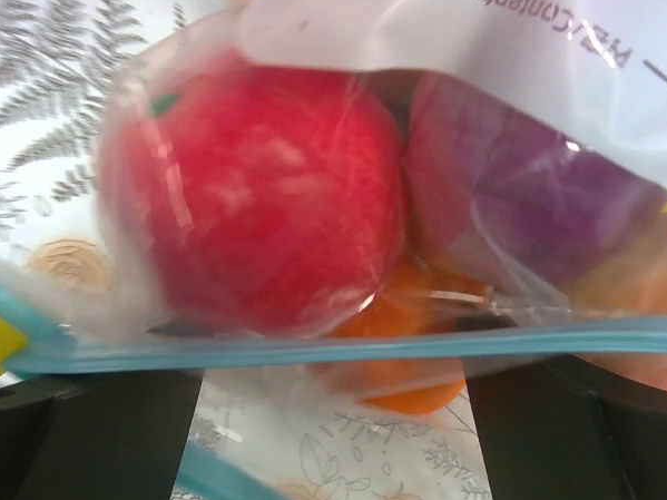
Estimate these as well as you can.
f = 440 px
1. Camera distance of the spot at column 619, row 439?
About 2.5 inches
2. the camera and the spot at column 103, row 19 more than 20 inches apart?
No
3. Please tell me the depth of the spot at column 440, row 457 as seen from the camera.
About 8.0 inches
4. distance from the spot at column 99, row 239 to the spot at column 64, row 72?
About 2.9 inches
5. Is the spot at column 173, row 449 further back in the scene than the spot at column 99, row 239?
No
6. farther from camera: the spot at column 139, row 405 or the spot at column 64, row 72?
The spot at column 64, row 72
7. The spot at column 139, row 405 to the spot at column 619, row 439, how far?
About 3.6 inches
